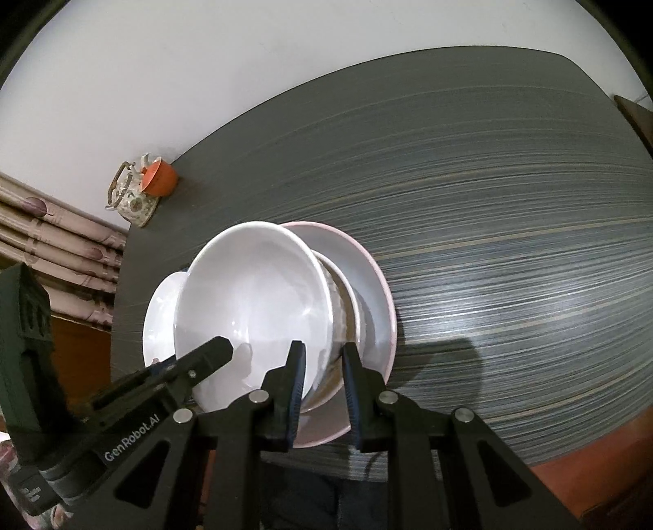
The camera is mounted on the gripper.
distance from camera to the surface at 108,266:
75.3cm.
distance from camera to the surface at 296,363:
9.6cm.
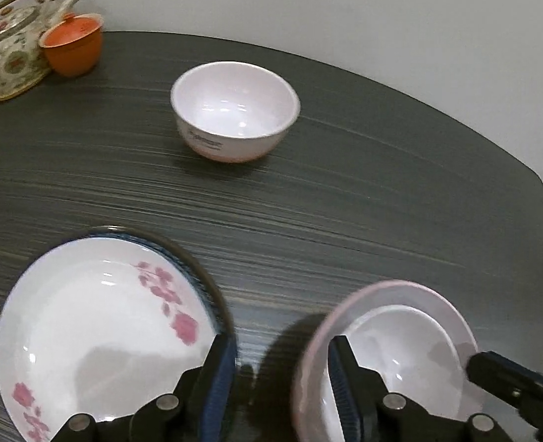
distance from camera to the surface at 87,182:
25.3cm.
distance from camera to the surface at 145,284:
20.0cm.
